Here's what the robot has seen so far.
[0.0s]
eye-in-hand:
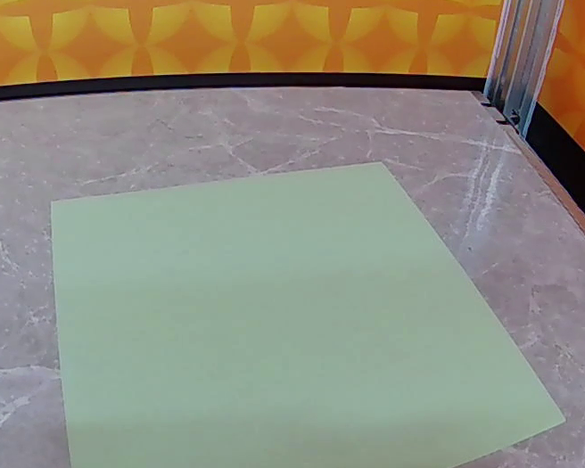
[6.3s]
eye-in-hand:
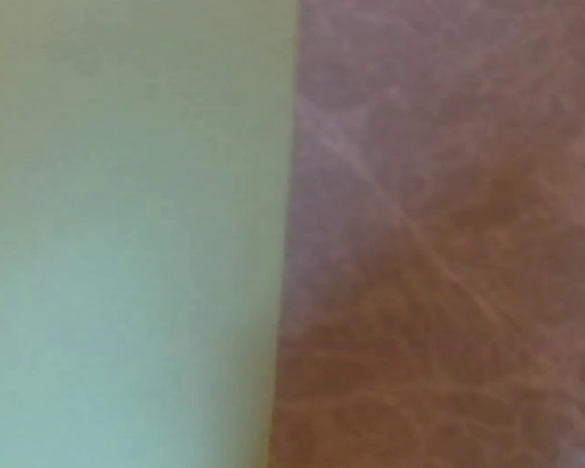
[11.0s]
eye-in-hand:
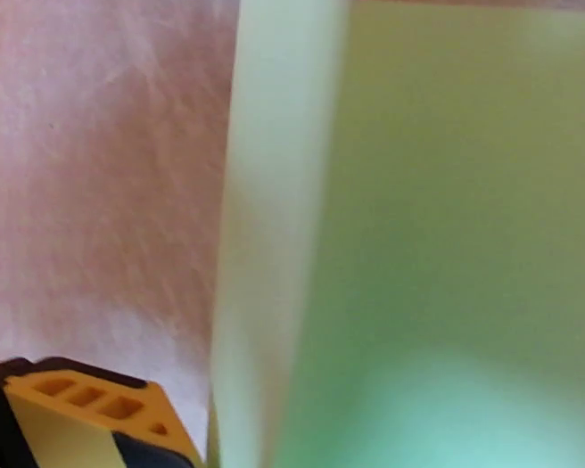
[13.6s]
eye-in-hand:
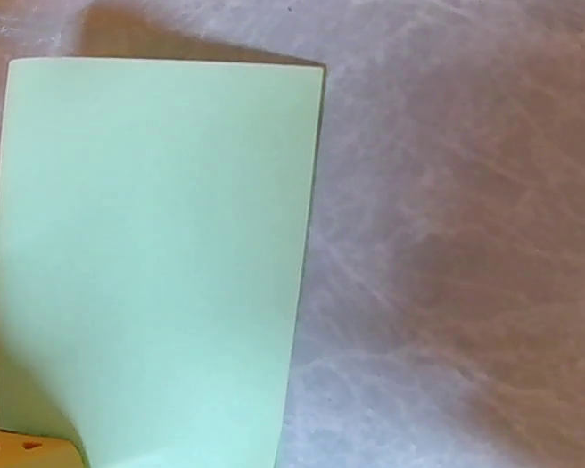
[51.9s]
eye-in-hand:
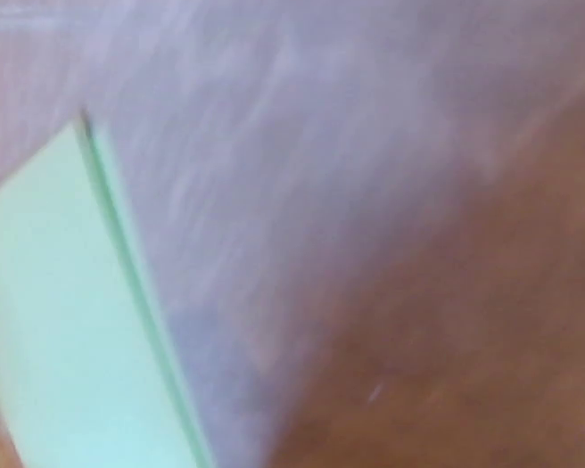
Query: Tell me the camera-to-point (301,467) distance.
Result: The depth is 3.2in.
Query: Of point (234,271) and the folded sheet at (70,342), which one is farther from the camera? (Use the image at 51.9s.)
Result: The more distant is the folded sheet at (70,342).
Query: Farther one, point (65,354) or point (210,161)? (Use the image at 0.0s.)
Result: Point (210,161) is deeper.
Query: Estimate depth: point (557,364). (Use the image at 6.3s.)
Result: 3.1in.
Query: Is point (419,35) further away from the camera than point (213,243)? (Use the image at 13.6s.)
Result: Nope.
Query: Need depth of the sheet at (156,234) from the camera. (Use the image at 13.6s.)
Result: It's about 5.5in away.
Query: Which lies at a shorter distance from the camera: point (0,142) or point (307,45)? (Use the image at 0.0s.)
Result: Point (0,142) is closer to the camera.
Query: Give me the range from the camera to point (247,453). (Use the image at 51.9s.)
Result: Roughly 3.5in from the viewpoint.
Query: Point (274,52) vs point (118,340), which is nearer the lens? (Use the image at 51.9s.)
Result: Point (274,52), it seems.
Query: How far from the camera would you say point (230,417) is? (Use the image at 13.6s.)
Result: Estimated at 5.5in.
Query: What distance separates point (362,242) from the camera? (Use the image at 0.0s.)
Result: Close to 11.0in.
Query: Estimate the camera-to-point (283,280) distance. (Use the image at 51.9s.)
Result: 3.0in.
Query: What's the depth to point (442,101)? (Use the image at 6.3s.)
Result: 3.1in from the camera.
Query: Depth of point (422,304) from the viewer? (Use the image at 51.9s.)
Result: About 2.5in from the camera.
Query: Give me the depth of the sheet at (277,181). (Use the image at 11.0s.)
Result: 6.6in, roughly.
